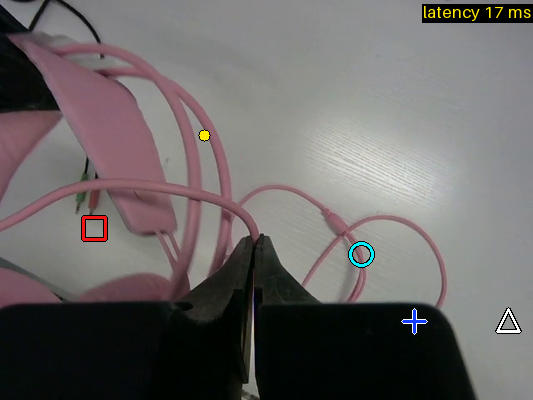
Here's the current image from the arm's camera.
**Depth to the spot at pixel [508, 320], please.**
362 mm

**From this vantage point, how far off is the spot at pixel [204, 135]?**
383 mm

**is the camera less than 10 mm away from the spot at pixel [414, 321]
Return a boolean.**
false

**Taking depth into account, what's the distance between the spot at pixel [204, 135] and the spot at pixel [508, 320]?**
402 mm

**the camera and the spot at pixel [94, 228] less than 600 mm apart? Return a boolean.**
true

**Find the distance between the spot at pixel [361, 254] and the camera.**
368 mm

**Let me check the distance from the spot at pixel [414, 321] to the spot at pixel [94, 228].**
413 mm

